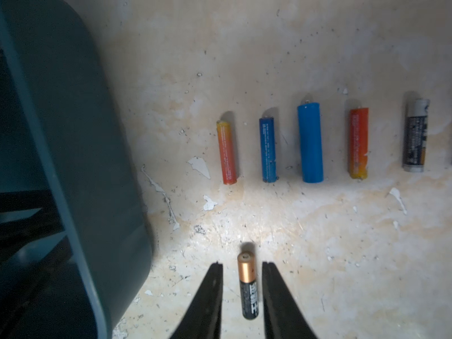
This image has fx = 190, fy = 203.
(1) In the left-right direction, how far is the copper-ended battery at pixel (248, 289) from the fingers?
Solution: 0.011 metres right
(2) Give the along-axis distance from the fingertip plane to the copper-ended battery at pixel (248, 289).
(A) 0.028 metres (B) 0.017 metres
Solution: A
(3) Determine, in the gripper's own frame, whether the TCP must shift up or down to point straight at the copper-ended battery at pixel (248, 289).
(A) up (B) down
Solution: B
